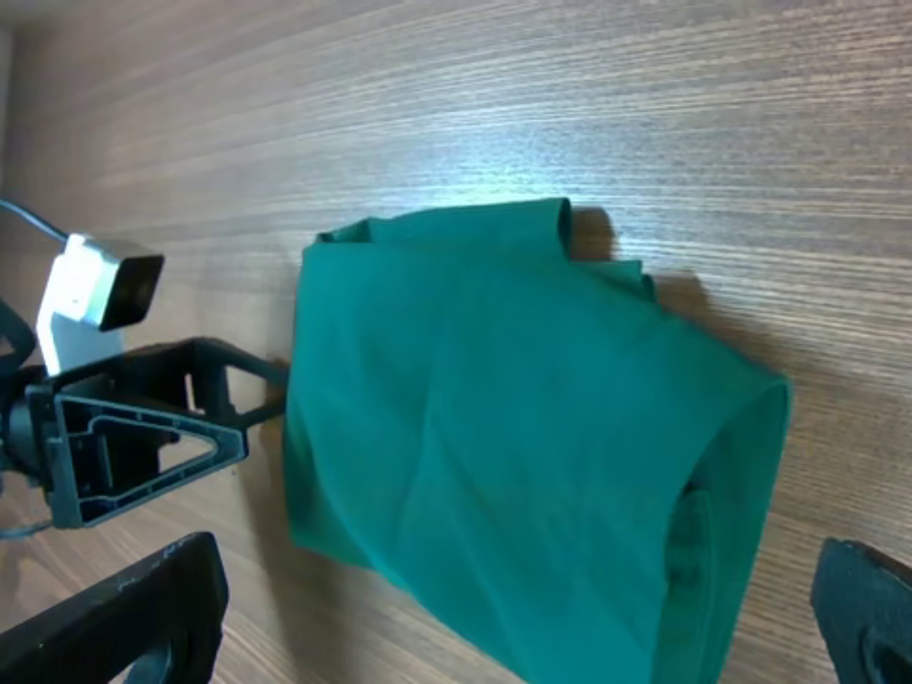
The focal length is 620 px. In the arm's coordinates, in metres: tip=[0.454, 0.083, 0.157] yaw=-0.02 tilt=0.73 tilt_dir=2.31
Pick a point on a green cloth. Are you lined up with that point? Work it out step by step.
Green cloth: at (536, 436)
Spot straight below the gripper: (735, 474)
Error right in the picture ≈ -0.063 m
Error up in the picture ≈ 0.011 m
Picture right, in the arm's axes = (cos(yaw), sin(yaw)) = (cos(-0.02), sin(-0.02)) = (1.000, -0.020)
Picture up, in the arm's axes = (-sin(yaw), cos(yaw)) = (0.020, 1.000)
Move = error right × picture right + error up × picture up = -0.063 × (1.000, -0.020) + 0.011 × (0.020, 1.000) = (-0.063, 0.012) m
Goal = tip + move = (0.454, 0.083) + (-0.063, 0.012) = (0.391, 0.095) m
Length of the move = √((-0.063)² + 0.012²) = 0.064 m
Lined up (within 0.02 m)? 0.064 ≥ 0.02, so no
